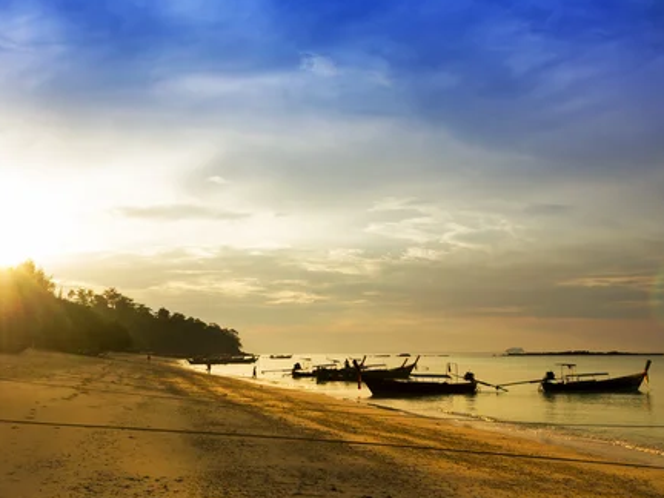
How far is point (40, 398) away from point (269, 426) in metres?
7.17

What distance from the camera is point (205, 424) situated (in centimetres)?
1739

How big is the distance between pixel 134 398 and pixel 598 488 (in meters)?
16.6

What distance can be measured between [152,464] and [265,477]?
2.01 m

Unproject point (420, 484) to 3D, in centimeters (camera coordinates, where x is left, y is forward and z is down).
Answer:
(-160, 1120, 432)

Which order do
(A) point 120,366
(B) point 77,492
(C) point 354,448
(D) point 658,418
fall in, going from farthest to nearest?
1. (A) point 120,366
2. (D) point 658,418
3. (C) point 354,448
4. (B) point 77,492

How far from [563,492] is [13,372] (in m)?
24.2

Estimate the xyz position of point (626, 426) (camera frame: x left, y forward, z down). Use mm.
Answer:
(-17387, 37279, 10564)

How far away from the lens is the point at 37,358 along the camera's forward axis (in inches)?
1614

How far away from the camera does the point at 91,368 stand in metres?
44.4

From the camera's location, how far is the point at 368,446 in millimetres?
16119

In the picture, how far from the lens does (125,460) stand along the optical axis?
10.7 metres

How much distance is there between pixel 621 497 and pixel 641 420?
33043 millimetres

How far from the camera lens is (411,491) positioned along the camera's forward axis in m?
10.5

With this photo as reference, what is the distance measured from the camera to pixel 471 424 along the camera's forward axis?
3264 cm

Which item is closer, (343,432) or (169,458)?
(169,458)

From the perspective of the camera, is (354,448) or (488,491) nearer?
(488,491)

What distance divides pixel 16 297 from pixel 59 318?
52.0 feet

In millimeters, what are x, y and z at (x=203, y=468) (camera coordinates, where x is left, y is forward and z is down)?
(2337, 10831, 3984)

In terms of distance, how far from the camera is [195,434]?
594 inches

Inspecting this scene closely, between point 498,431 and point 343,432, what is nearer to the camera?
point 343,432

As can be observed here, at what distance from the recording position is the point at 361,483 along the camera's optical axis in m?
10.8

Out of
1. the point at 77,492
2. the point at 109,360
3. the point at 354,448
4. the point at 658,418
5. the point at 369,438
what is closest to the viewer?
the point at 77,492
